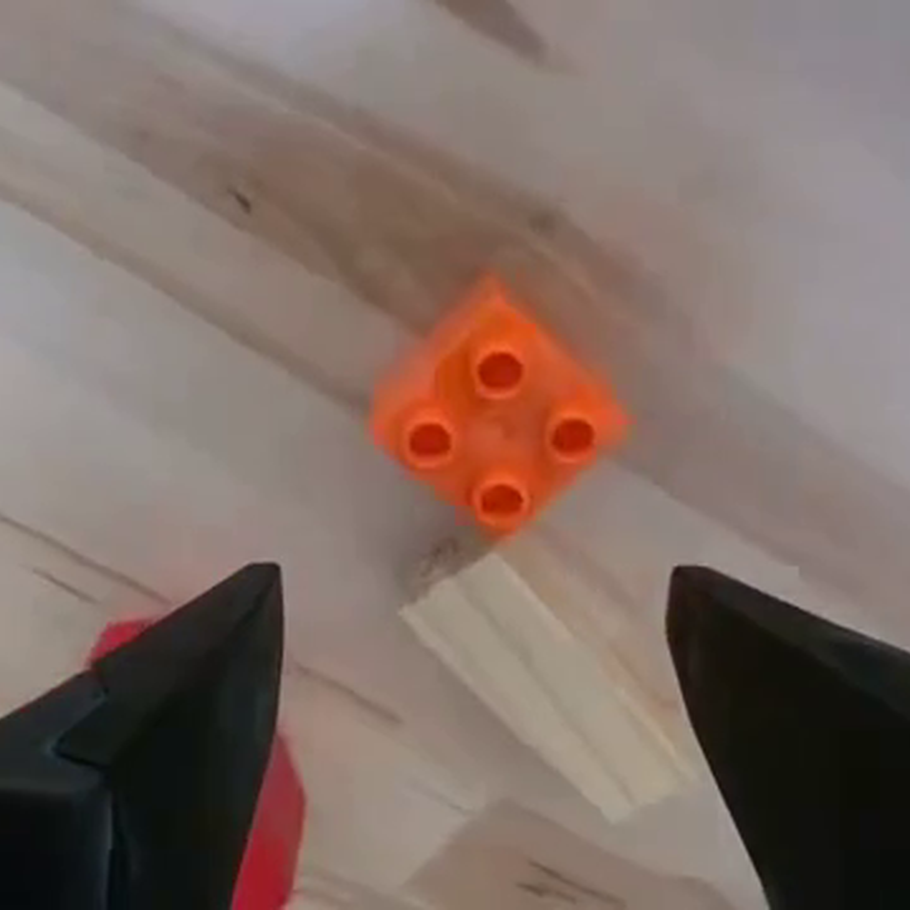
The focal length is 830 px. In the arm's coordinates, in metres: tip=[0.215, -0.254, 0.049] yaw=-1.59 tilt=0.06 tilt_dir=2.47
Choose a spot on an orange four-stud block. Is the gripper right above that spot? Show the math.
Orange four-stud block: pixel (499, 403)
Going straight down, the gripper lands at: (480, 490)
Offset right in the image ≈ 0.003 m
Offset up in the image ≈ 0.016 m
Image right, in the arm's axes = (cos(yaw), sin(yaw)) = (cos(-1.59), sin(-1.59)) = (-0.019, -1.000)
Image up, in the arm's axes = (-sin(yaw), cos(yaw)) = (1.000, -0.019)
Move = offset right × image right + offset up × image up = 0.003 × (-0.019, -1.000) + 0.016 × (1.000, -0.019) = (0.016, -0.003) m
New position = tip + move = (0.215, -0.254) + (0.016, -0.003) = (0.231, -0.257) m
Length of the move = √(0.016² + (-0.003)²) = 0.016 m
Lined up (within 0.02 m)? 0.016 < 0.02, so yes
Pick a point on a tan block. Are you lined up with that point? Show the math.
Tan block: pixel (547, 671)
Going straight down, the gripper lands at: (480, 490)
Offset right in the image ≈ 0.016 m
Offset up in the image ≈ -0.045 m
Image right, in the arm's axes = (cos(yaw), sin(yaw)) = (cos(-1.59), sin(-1.59)) = (-0.019, -1.000)
Image up, in the arm's axes = (-sin(yaw), cos(yaw)) = (1.000, -0.019)
Move = offset right × image right + offset up × image up = 0.016 × (-0.019, -1.000) + (-0.045) × (1.000, -0.019) = (-0.045, -0.015) m
New position = tip + move = (0.215, -0.254) + (-0.045, -0.015) = (0.170, -0.269) m
Length of the move = √((-0.045)² + (-0.015)²) = 0.047 m
Lined up (within 0.02 m)? 0.047 ≥ 0.02, so no
